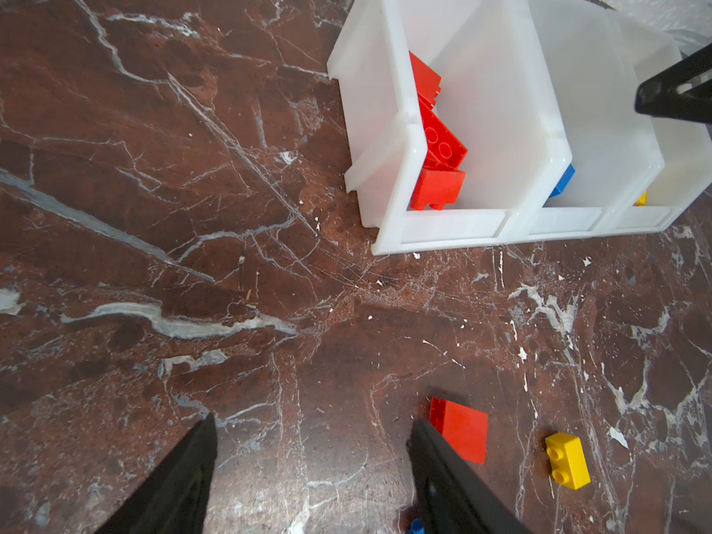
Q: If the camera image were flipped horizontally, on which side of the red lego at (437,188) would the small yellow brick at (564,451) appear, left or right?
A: left
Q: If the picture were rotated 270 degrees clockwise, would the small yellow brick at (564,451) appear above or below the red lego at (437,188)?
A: above
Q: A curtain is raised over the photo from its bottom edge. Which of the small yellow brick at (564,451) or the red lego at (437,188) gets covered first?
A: the small yellow brick
